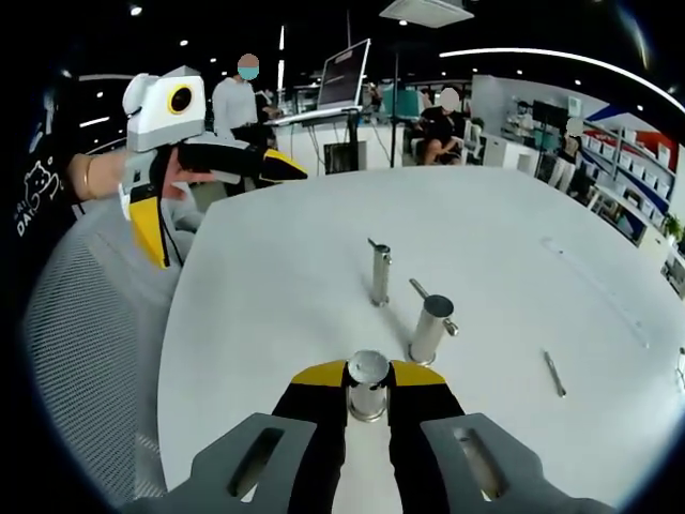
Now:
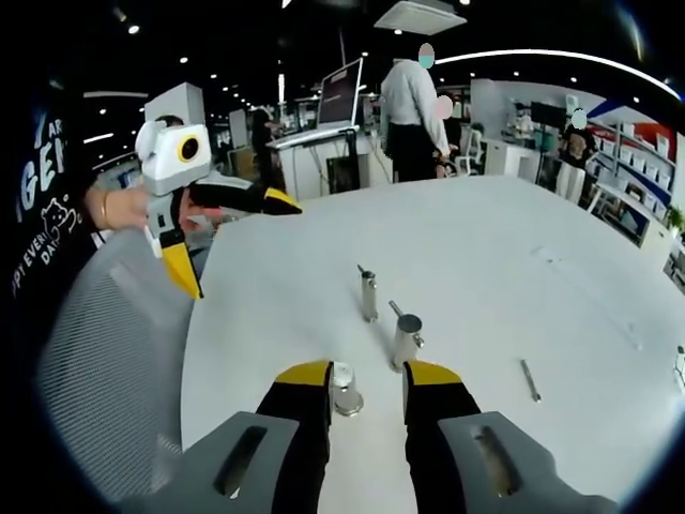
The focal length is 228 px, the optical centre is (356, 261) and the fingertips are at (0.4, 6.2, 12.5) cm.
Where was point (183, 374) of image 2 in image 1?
[162, 360]
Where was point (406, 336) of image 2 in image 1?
[434, 321]
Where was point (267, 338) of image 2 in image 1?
[259, 321]
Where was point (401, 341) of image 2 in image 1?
[427, 327]
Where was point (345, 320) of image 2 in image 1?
[351, 303]
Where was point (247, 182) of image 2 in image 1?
[244, 143]
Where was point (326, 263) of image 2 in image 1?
[330, 240]
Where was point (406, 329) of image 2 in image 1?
[434, 312]
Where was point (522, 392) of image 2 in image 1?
[546, 386]
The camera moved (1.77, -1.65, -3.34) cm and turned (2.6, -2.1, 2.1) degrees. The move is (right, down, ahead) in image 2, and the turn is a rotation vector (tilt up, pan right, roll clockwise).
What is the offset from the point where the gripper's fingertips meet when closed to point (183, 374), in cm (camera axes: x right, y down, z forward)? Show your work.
In image 1: (162, 360)
Lens distortion: too large to triangulate
Depth ≈ 18.1 cm
Right of the camera ≈ -20.1 cm
Down from the camera ≈ 13.1 cm
From the fingertips = (right, down, depth) - fingertips = (-20.1, 13.1, 18.1) - (0.4, 6.2, 12.5) = (-20.5, 6.9, 5.6) cm
Between the fingers? no
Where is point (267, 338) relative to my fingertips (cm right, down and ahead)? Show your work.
In image 1: (259, 321)
Lens distortion: small
Without the rotation = (259, 321) rotated by (-2.6, 2.1, -2.1) degrees = (270, 335)
Disparity in x = 270 - 267 = 3 px, too small to triangulate
Depth ≈ 23.2 cm
Right of the camera ≈ -10.1 cm
Down from the camera ≈ 8.8 cm
From the fingertips = (right, down, depth) - fingertips = (-10.1, 8.8, 23.2) - (0.4, 6.2, 12.5) = (-10.5, 2.6, 10.7) cm
Between the fingers? no
